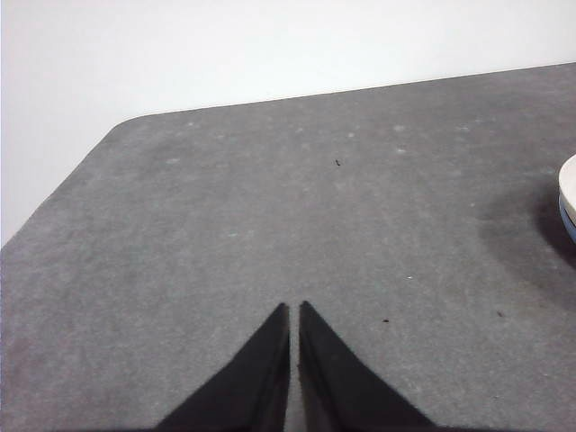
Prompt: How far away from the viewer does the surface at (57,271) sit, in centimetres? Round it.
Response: 36

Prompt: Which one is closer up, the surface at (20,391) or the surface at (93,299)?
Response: surface at (20,391)

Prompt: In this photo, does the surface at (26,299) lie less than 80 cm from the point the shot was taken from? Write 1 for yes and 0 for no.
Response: 1

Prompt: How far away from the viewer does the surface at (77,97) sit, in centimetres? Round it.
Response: 68

